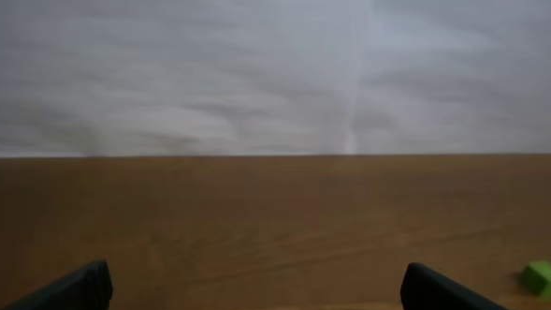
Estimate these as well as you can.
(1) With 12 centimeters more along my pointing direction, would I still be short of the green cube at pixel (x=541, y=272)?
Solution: Yes
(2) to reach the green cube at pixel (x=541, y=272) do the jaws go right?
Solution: Yes
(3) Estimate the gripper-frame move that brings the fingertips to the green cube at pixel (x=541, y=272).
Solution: Right: 30.7 centimeters, down: 17.6 centimeters and forward: 19.7 centimeters
